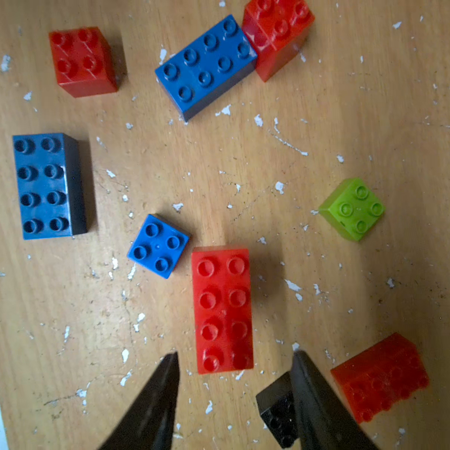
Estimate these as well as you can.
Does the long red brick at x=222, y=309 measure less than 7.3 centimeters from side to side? Yes
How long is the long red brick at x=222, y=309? Around 6.2 centimeters
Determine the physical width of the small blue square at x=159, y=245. Around 3.1 centimeters
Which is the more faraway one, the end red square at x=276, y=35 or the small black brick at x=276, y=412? The small black brick
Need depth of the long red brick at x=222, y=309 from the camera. Around 13.4 centimeters
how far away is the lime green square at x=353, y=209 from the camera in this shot Around 17.5 centimeters
